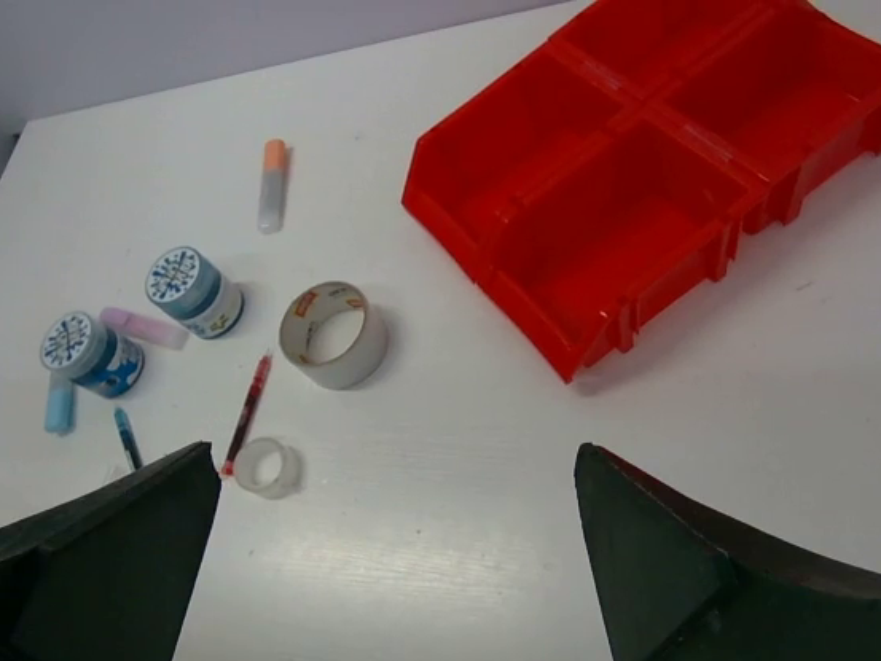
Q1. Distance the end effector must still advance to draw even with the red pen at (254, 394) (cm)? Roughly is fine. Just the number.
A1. 28

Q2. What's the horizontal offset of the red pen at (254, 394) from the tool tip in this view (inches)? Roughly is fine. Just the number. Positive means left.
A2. +6

